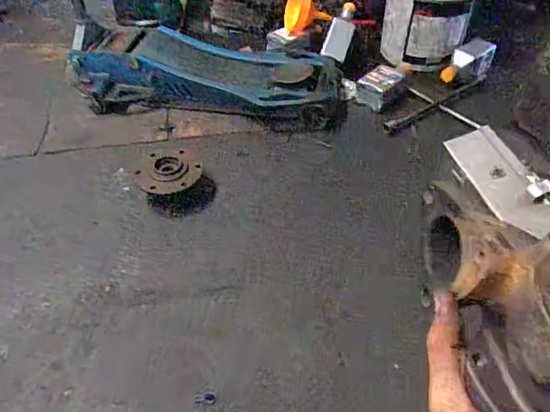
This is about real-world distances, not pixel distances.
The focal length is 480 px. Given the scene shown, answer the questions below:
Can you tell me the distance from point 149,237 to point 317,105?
2.148 ft

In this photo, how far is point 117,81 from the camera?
147.7 cm

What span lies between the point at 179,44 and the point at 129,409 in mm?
1083

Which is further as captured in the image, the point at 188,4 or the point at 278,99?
the point at 188,4

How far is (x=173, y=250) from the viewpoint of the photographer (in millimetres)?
1074

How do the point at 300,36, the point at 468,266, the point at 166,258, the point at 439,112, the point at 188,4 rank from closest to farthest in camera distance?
the point at 468,266, the point at 166,258, the point at 439,112, the point at 300,36, the point at 188,4

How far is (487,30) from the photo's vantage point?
4.995 ft

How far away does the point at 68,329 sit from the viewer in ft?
2.922

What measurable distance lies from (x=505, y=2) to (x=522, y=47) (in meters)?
0.149

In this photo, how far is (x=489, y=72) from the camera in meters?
1.532

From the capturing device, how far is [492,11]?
150.2cm

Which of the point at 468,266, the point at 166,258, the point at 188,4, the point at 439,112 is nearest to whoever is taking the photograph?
the point at 468,266

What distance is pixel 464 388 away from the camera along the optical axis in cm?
27.2

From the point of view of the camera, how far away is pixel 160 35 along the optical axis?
151.7 centimetres

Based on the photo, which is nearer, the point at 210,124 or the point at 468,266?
the point at 468,266

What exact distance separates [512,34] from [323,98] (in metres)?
0.645

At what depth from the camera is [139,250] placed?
1048mm

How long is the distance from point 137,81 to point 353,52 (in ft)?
2.295

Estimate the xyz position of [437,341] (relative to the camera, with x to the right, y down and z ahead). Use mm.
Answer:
(96, 80, 284)

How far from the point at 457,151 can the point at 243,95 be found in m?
0.650

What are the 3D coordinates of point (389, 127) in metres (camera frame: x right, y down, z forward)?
(0.325, -0.223, 1.350)

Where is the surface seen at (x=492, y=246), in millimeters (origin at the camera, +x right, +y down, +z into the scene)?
(118, 22, 260)

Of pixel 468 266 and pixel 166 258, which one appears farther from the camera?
pixel 166 258
